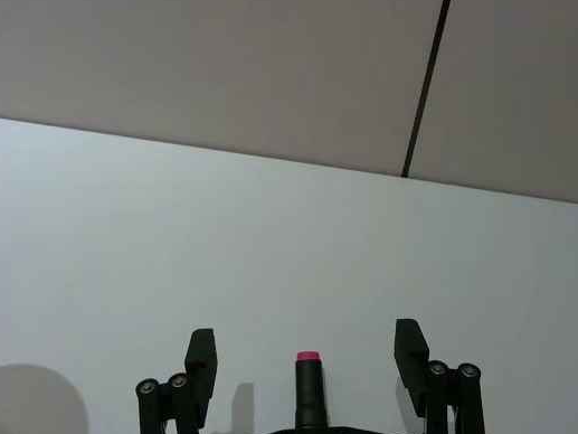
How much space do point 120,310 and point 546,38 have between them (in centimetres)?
30.4

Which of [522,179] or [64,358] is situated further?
[522,179]

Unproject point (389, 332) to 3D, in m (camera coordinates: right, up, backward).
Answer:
(0.059, -0.068, -0.258)

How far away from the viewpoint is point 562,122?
28.9 centimetres

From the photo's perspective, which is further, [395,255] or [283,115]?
[283,115]

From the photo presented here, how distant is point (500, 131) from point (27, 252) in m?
0.34

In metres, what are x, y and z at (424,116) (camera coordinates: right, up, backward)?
(0.096, 0.071, -0.309)

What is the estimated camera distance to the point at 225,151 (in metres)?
0.36

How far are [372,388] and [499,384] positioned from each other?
0.07m

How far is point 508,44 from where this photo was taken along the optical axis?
0.26m

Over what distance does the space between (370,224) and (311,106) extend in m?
0.10

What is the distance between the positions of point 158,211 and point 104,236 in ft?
0.13

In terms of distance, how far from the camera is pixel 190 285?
0.936ft

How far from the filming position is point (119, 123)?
0.38 metres

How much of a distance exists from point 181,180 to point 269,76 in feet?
0.34

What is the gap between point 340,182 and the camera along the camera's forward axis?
0.34 metres

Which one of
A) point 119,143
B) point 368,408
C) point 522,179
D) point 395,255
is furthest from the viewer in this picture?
point 119,143

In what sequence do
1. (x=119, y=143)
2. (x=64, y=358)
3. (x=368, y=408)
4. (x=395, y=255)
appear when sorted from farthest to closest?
(x=119, y=143), (x=395, y=255), (x=64, y=358), (x=368, y=408)

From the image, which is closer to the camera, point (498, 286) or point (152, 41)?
point (498, 286)

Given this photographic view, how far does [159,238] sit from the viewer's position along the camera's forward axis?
12.21 inches

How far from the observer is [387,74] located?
29.1 cm

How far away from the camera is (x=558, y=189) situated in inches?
12.93

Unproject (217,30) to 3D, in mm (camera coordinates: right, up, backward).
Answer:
(-48, 126, -295)
